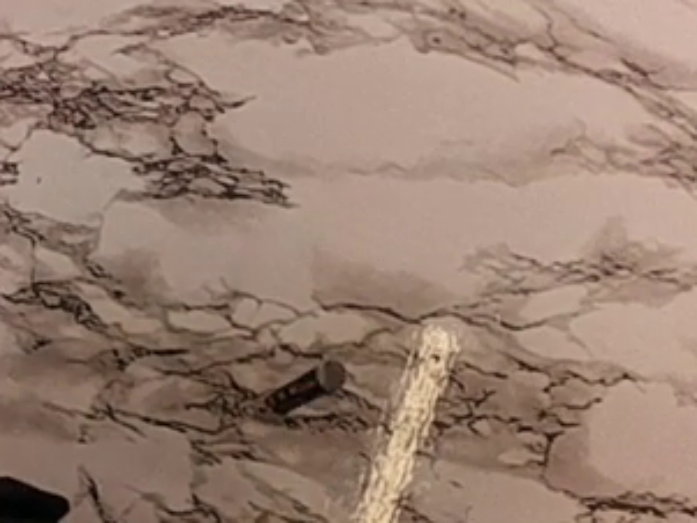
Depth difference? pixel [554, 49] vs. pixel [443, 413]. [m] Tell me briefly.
Pixel [554, 49] sits 0.077 meters further back.
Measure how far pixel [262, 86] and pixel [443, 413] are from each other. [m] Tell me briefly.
My estimate is 0.163 meters.
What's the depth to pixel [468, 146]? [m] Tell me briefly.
It's about 0.336 meters away.
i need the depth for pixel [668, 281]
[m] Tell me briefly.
0.311 meters from the camera.
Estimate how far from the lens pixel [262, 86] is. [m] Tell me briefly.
0.349 meters from the camera.
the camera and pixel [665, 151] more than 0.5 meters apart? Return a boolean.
false
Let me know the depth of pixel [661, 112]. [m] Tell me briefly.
About 0.349 meters from the camera.
